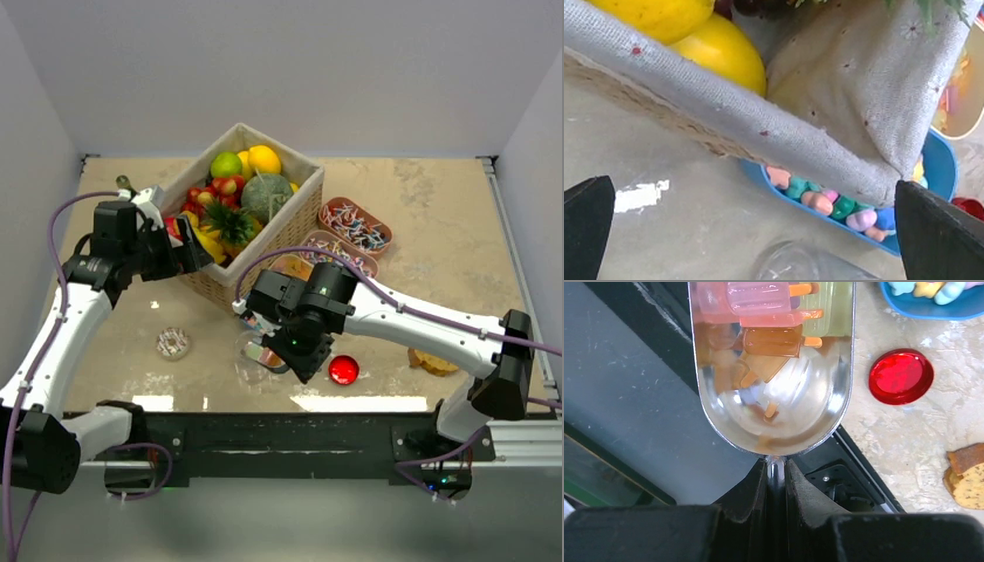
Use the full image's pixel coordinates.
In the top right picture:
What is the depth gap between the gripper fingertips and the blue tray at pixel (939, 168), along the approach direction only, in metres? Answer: Roughly 0.156 m ahead of the tips.
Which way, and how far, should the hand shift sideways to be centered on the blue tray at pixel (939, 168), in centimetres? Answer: Approximately 14.6 cm right.
